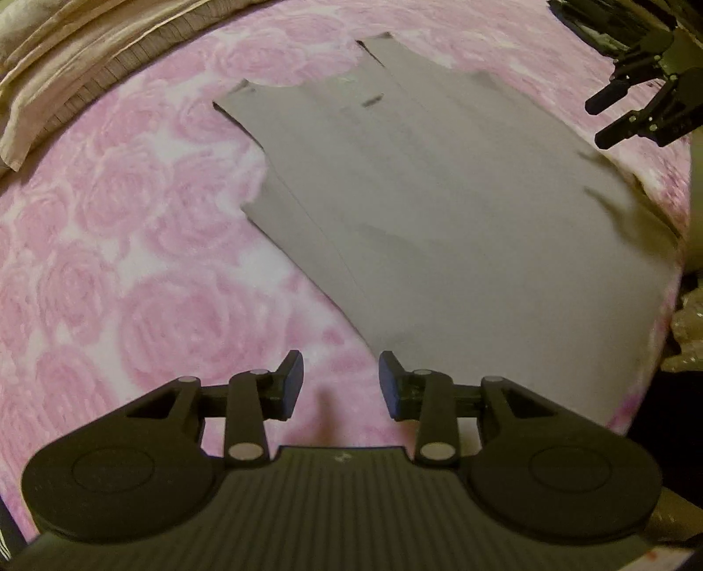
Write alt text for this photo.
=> A grey sleeveless garment lies flat on a pink rose-patterned cover, with black robot grippers nearby.
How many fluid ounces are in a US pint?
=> There are 16 US fluid ounces in a US pint.
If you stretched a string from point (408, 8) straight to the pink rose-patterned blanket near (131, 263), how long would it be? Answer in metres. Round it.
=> 0.60
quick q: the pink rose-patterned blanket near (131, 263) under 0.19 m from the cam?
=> No
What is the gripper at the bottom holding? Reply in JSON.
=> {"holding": null}
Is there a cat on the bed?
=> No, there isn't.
